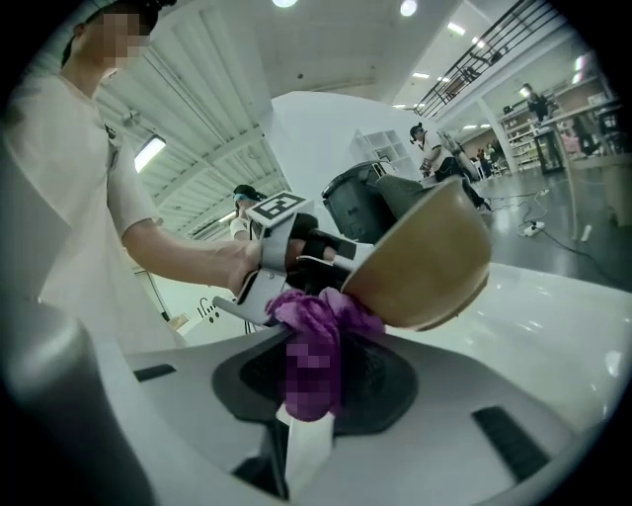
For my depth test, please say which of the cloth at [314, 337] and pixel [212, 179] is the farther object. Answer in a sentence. Depth comparison of the cloth at [314, 337] and pixel [212, 179]: the farther is pixel [212, 179].
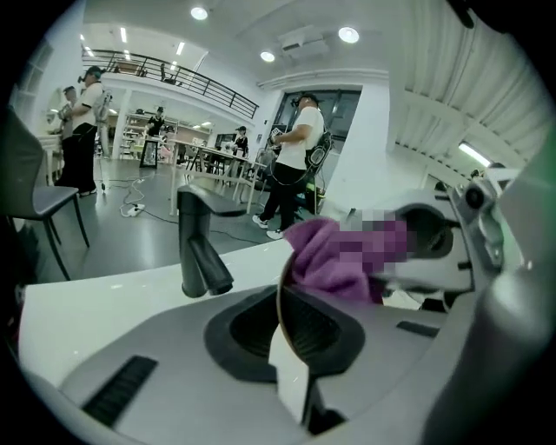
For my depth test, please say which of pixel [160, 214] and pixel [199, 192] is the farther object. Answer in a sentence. Depth comparison of pixel [160, 214] and pixel [199, 192]: the farther is pixel [160, 214].
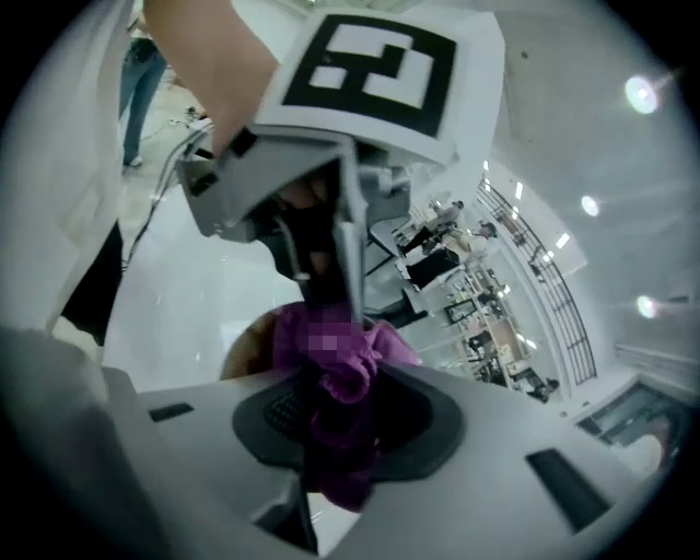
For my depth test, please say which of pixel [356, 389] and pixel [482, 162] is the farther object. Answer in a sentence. Depth comparison of pixel [356, 389] and pixel [482, 162]: the farther is pixel [482, 162].
